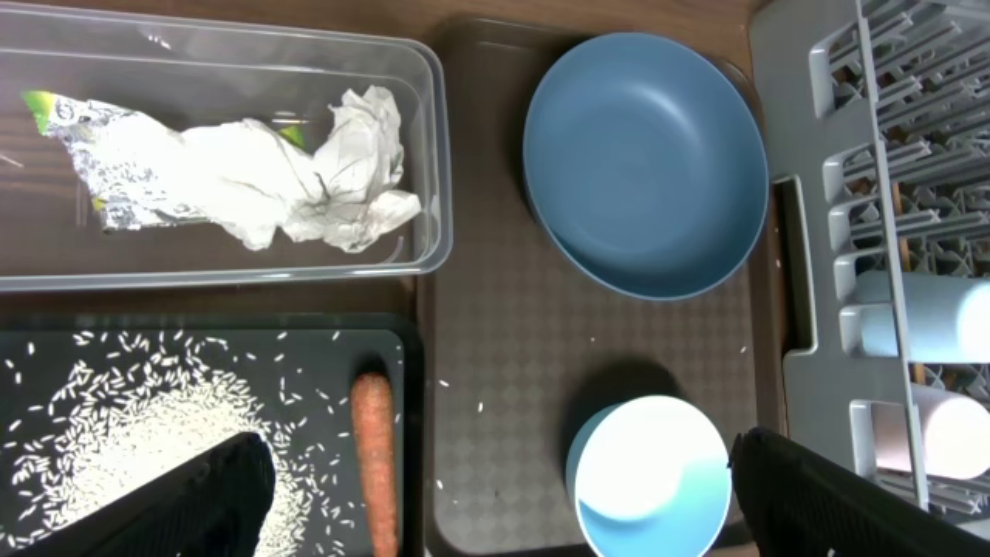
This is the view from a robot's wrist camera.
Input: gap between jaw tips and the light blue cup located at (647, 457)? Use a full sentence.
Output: From the fingertips, the distance to the light blue cup located at (647, 457) comes to 335mm.
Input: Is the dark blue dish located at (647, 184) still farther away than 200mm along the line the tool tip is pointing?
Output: Yes.
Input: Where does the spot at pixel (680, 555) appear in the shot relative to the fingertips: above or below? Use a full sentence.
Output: The spot at pixel (680, 555) appears below the fingertips in the shot.
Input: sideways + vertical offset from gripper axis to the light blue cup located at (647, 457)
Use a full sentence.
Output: In the gripper frame, pointing the fingers straight at the light blue cup located at (647, 457) calls for a shift of 117mm to the right and 224mm down.
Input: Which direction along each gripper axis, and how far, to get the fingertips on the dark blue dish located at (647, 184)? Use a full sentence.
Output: In the gripper's own frame, the offset from the fingertips to the dark blue dish located at (647, 184) is 125mm to the right, 41mm down and 343mm forward.
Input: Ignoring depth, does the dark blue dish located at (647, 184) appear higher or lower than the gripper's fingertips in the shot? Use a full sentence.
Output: The dark blue dish located at (647, 184) is higher in the shot.
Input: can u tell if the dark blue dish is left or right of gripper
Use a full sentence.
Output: To grasp the dark blue dish, the jaws have to slide right.
